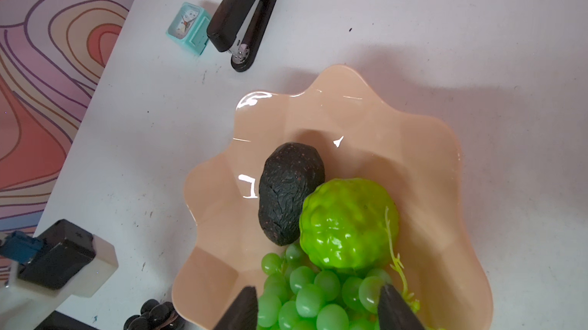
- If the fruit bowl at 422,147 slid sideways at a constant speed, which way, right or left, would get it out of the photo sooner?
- right
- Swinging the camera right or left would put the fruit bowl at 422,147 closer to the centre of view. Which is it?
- right
